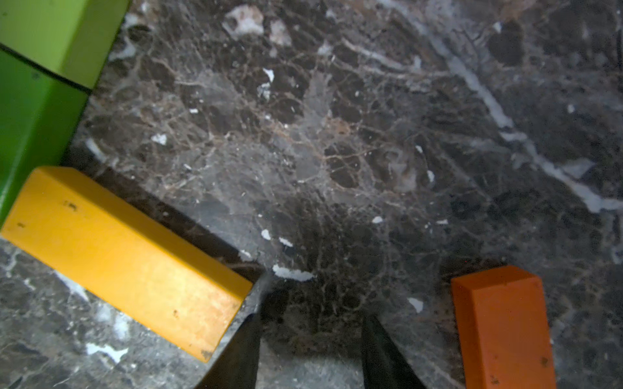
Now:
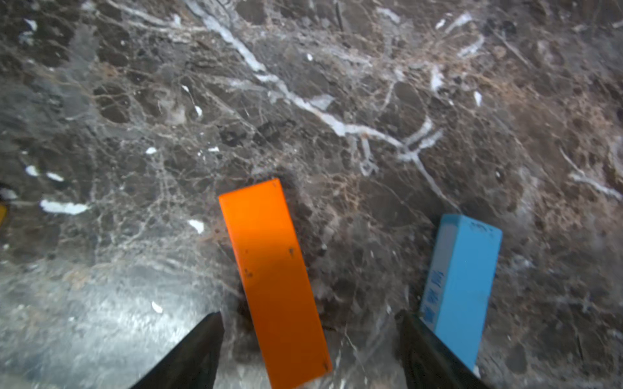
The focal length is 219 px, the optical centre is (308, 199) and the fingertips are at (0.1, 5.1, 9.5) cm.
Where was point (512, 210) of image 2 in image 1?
out of view
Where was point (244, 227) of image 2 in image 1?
[495, 329]
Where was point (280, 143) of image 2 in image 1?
[517, 218]
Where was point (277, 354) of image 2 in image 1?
out of view
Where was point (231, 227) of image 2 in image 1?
[482, 327]
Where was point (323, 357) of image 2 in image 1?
out of view
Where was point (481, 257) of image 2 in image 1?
out of view
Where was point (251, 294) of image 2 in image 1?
out of view
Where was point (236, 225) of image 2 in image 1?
[487, 325]
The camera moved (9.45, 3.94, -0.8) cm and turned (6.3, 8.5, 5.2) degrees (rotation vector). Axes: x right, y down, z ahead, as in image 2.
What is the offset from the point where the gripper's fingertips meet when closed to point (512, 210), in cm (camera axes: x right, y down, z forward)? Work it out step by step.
In image 1: out of view, so can't triangulate
Estimated depth ~ 14.0 cm
Right of the camera = (x - centre x) * depth / focal length = (512 - 308) * 14.0 / 219 = 13.0 cm
Down from the camera = (y - centre y) * depth / focal length = (210 - 199) * 14.0 / 219 = 0.7 cm
From the fingertips = (right, down, depth) - fingertips = (13.0, 0.7, 14.0) - (0.1, 5.1, 9.5) = (12.9, -4.4, 4.5) cm
Would the fingertips close on that exact spot? no
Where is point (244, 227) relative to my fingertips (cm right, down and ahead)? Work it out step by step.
In image 1: (495, 329)
Lens distortion: small
Without the rotation = (495, 329) rotated by (-6.3, -8.5, -5.2) degrees = (466, 331)
Disparity in x = 466 - 244 = 222 px
Pixels from centre = 466 - 308 = 158 px
Depth = (focal length * move right - pixels from centre * move ahead) / disparity = (219 * 9.45 - 158 * (-0.8)) / 222 = (2069.55 - (-126.4)) / 222 = 2195.95 / 222 = 9.9 cm
Right of the camera = (x - centre x) * depth / focal length = (244 - 308) * 9.9 / 219 = -2.9 cm
Down from the camera = (y - centre y) * depth / focal length = (227 - 199) * 9.9 / 219 = 1.3 cm
From the fingertips = (right, down, depth) - fingertips = (-2.9, 1.3, 9.9) - (0.1, 5.1, 9.5) = (-3.0, -3.8, 0.4) cm
Would the fingertips close on that exact spot? no
